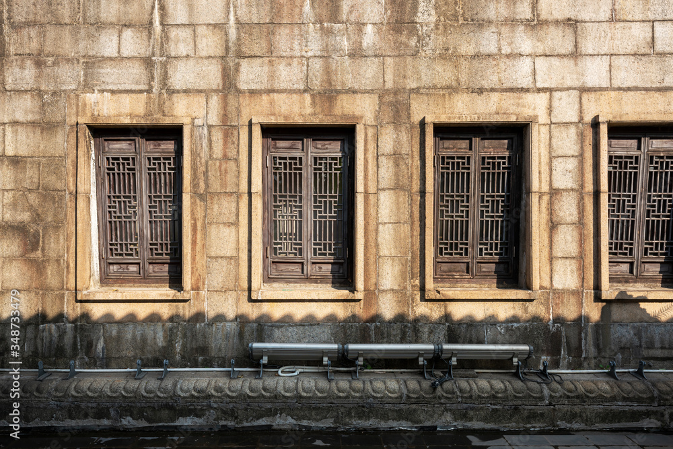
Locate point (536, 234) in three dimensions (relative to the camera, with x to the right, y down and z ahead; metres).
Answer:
(3.03, 0.15, 5.77)

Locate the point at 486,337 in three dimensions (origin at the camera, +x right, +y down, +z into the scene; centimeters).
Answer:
(231, 174, 585)

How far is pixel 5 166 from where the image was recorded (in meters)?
5.86

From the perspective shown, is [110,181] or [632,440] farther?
[110,181]

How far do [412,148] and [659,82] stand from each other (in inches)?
154

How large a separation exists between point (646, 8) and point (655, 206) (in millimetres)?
3038

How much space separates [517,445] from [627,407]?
5.88 ft

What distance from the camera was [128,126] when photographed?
5934mm

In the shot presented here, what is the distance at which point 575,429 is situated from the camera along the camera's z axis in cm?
527

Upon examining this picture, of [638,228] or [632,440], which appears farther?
[638,228]

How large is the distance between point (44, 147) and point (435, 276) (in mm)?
6413

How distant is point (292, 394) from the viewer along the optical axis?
5266mm

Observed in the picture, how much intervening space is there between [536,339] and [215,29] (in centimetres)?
686

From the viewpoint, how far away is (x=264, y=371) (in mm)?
5699

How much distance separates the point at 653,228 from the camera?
6.04m

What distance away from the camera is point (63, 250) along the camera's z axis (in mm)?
5875

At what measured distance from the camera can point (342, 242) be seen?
6070mm

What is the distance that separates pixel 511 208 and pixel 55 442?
7.23 meters

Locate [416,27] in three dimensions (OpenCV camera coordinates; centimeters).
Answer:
(123, -302, 584)

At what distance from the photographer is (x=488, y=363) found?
5.89m
